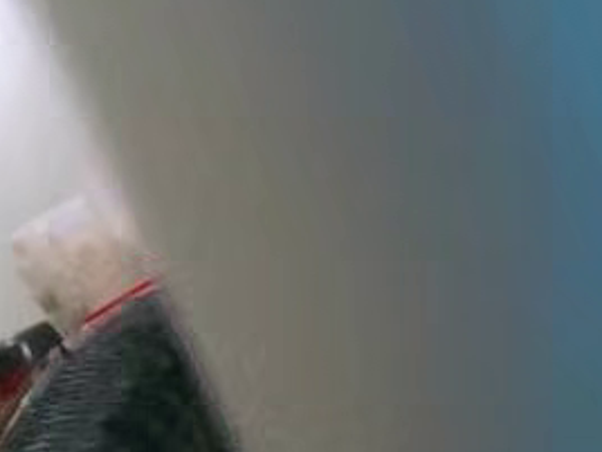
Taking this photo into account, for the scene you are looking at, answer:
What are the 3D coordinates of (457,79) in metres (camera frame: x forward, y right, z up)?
(0.061, 0.011, 0.010)

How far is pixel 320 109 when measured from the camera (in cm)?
6.4

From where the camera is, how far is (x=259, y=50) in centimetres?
6.6

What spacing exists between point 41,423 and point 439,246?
3.3cm

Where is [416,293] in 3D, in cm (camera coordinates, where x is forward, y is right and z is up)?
(6.4, 0.8, -0.5)

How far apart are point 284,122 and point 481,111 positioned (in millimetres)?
14

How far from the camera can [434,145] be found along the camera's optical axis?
62 millimetres

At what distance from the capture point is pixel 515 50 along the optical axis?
60 millimetres

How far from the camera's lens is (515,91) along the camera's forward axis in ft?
0.198

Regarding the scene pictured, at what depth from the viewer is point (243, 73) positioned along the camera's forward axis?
67 mm

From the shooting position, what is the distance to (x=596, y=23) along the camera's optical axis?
61mm

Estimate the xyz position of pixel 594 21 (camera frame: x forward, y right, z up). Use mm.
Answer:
(61, 20, 14)

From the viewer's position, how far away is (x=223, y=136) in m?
0.069

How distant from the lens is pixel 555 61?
6.1 cm
